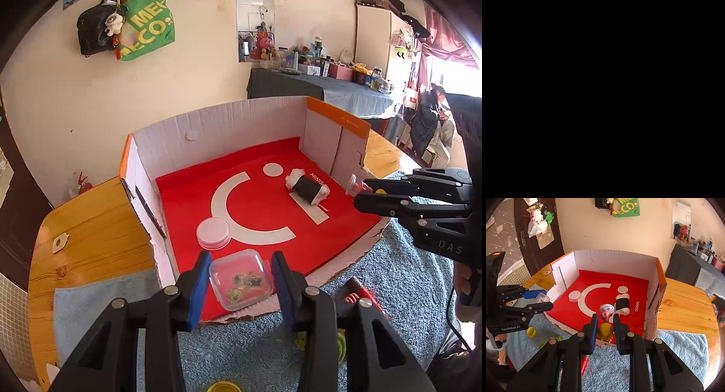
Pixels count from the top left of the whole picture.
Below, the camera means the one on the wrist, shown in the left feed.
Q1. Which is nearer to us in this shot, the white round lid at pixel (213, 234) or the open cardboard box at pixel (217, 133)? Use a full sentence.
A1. Measured from the camera, the closer of the white round lid at pixel (213, 234) and the open cardboard box at pixel (217, 133) is the white round lid.

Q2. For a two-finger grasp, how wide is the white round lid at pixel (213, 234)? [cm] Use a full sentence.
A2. The physical width of the white round lid at pixel (213, 234) comes out to 3.8 cm.

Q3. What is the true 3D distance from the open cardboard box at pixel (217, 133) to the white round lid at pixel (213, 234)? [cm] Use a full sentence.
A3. The distance from the open cardboard box at pixel (217, 133) to the white round lid at pixel (213, 234) is 14.3 cm.

